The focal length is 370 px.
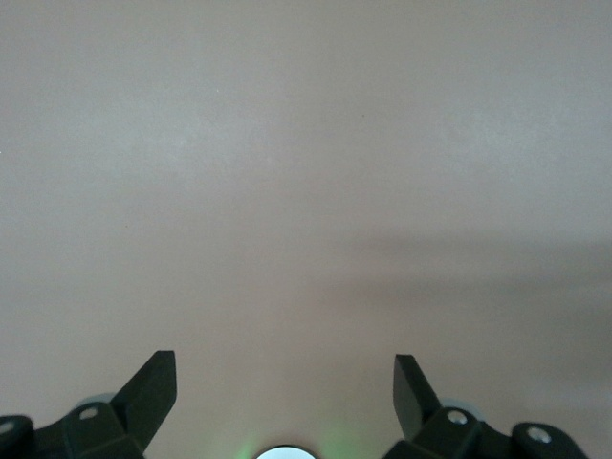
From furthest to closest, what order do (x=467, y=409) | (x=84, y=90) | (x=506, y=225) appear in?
(x=467, y=409) > (x=506, y=225) > (x=84, y=90)

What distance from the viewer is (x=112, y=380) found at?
0.663m

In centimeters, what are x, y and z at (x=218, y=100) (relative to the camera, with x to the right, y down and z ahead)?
(-14.7, -21.6, 60.1)

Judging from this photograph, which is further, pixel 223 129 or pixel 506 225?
pixel 506 225

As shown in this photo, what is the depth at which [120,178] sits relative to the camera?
2.011 ft

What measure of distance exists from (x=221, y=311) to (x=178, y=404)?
7.74 inches

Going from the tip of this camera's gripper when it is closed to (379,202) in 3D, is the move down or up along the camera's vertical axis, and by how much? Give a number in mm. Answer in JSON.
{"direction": "up", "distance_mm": 116}

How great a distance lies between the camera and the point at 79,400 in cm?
66.7

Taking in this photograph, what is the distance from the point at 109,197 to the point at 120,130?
11.2 cm

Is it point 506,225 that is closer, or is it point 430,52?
point 430,52

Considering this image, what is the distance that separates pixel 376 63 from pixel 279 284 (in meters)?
0.402

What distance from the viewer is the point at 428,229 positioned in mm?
643

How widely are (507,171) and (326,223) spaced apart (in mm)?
323

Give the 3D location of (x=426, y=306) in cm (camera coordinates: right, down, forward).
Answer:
(21.1, 13.0, 66.3)

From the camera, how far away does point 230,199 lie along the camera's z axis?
2.049ft

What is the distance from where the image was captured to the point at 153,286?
641 mm

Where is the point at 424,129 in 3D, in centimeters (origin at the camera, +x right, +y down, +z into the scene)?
(19.3, -17.4, 61.9)

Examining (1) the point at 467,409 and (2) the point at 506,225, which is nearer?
(2) the point at 506,225

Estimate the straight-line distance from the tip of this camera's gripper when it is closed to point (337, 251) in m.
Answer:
0.484

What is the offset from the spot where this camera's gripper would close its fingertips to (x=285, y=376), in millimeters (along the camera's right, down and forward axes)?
(-33, 197, 509)

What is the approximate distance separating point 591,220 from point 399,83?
419 millimetres

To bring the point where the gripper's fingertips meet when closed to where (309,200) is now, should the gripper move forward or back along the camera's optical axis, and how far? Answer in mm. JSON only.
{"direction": "forward", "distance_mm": 465}

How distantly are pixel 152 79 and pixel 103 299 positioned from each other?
1.250ft

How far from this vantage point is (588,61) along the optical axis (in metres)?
0.612

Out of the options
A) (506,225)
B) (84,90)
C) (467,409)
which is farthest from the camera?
(467,409)

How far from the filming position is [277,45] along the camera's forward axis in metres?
0.592

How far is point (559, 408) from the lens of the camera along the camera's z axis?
0.702 m
